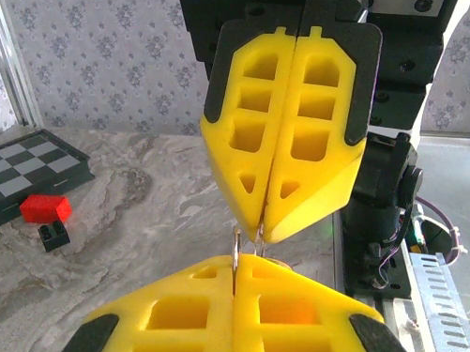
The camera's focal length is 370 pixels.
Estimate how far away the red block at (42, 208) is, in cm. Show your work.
Physical size ≈ 7.0 cm
Opposite edges: (20, 208), (70, 208)
Apparent size = 70 - 20 = 50 px
Depth = focal length × physical size / apparent size = 370 × 7.0 / 50 = 51.8 cm
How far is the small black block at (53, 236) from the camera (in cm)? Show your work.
Physical size ≈ 3.4 cm
Opposite edges: (49, 224), (58, 247)
Apparent size = √((58 - 49)² + (247 - 224)²) = 25 px
Depth = focal length × physical size / apparent size = 370 × 3.4 / 25 = 50.3 cm
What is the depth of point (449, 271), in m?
0.42
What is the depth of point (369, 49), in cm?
11.5
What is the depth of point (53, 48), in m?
0.83
